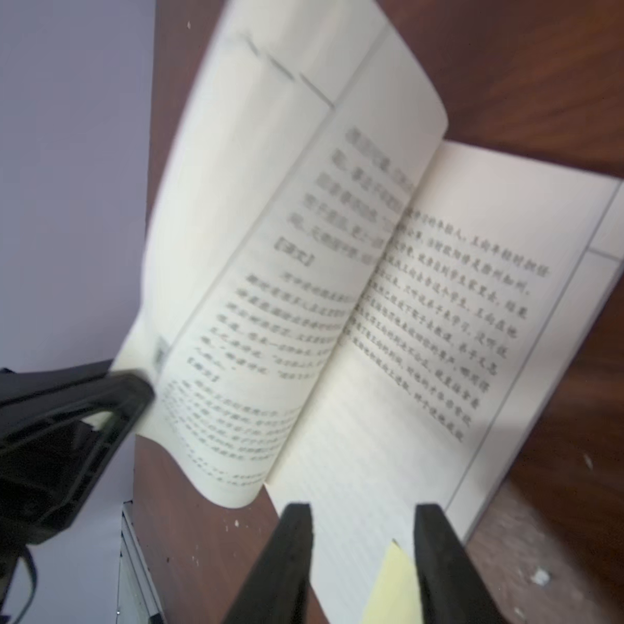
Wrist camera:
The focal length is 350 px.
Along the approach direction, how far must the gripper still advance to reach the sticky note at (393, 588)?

The remaining forward travel before the fingers are even with the sticky note at (393, 588) is 0.012 m.

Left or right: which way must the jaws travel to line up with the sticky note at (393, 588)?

From the hand's current position, the sticky note at (393, 588) is to the right.

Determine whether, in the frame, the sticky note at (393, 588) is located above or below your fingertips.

The sticky note at (393, 588) appears below the fingertips in the frame.

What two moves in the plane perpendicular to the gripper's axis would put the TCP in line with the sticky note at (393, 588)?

The in-plane displacement from the gripper axis to the sticky note at (393, 588) amounts to 0.017 m to the right and 0.056 m down.

